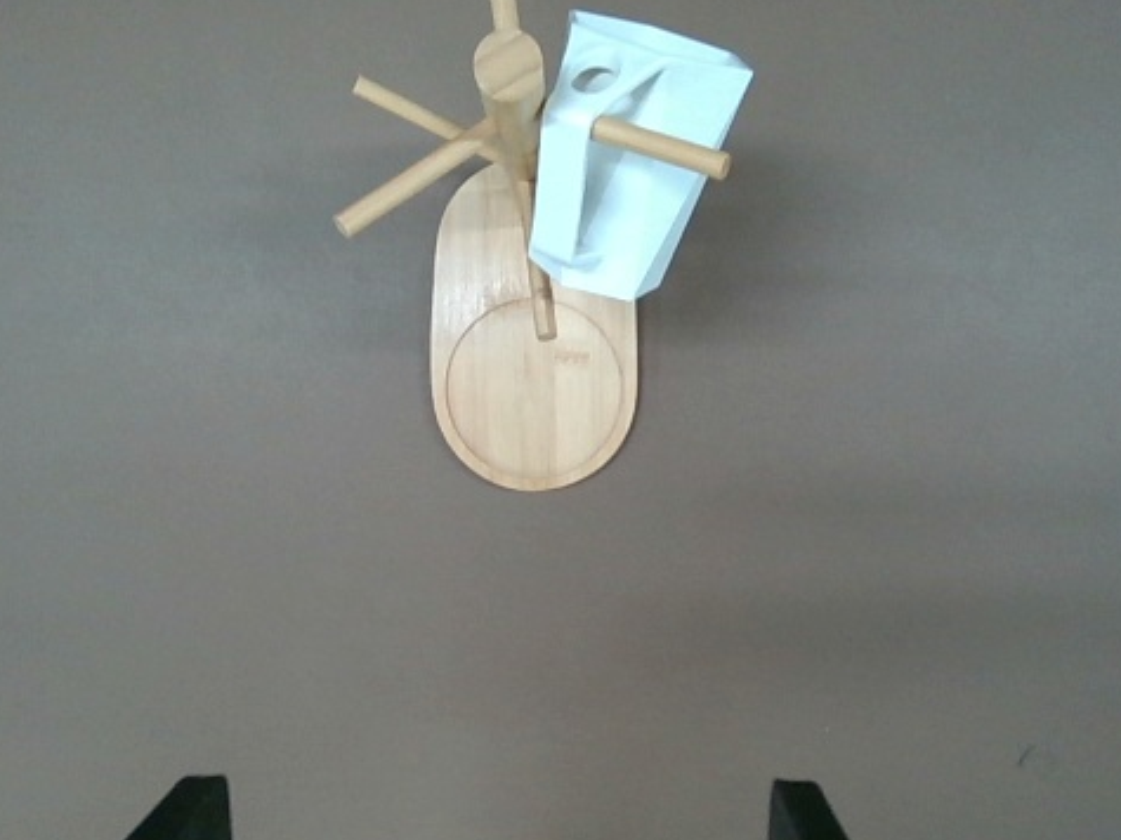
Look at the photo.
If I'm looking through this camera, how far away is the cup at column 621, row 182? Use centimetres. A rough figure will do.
37 cm
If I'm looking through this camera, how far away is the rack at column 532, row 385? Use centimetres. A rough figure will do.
61 cm
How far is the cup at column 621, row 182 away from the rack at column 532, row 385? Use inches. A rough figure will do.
10 in
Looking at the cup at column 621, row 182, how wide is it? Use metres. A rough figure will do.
0.07 m
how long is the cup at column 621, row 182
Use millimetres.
109 mm
